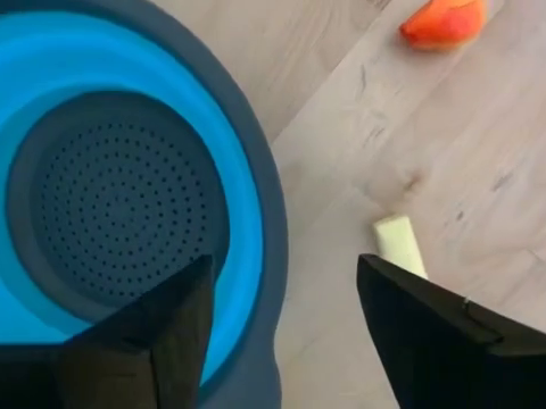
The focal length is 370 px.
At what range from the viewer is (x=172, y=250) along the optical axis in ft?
0.696

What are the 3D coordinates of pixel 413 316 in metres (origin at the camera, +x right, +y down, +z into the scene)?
(0.029, 0.023, 0.078)

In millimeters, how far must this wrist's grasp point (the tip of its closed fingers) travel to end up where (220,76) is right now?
69

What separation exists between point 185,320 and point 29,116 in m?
0.173

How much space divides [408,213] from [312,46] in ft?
0.344

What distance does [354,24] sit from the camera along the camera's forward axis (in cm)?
19.6

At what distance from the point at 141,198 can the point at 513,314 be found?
0.717 feet

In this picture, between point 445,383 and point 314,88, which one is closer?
point 445,383

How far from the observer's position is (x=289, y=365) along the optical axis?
0.221 metres

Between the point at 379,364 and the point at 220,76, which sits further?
the point at 379,364

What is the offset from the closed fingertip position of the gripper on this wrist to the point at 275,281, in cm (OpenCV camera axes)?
(-0.3, 0.9, 2.4)

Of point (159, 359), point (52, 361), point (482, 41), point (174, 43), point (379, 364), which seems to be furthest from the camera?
point (379, 364)

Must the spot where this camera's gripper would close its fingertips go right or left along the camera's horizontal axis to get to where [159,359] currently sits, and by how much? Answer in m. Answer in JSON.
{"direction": "left", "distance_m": 0.022}

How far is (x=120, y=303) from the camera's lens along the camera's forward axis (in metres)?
0.217

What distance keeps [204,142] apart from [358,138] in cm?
8.3

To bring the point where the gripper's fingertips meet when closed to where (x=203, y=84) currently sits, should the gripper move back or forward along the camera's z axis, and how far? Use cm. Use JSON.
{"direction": "forward", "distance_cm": 1.8}

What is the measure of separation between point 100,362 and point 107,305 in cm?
19.9

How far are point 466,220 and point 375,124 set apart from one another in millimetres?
72

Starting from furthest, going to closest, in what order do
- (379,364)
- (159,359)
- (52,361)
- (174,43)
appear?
1. (379,364)
2. (174,43)
3. (159,359)
4. (52,361)

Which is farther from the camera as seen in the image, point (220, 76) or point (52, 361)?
point (220, 76)

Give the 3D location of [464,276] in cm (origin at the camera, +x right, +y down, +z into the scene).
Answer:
(10.5, 4.0, 20.9)

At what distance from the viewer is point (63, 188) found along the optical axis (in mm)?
208

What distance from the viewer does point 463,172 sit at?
0.202 metres

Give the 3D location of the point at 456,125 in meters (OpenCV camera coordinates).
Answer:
(0.096, -0.042, 0.200)

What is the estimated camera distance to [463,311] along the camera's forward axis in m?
0.071

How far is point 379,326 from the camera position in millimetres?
93

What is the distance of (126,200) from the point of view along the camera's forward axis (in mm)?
210
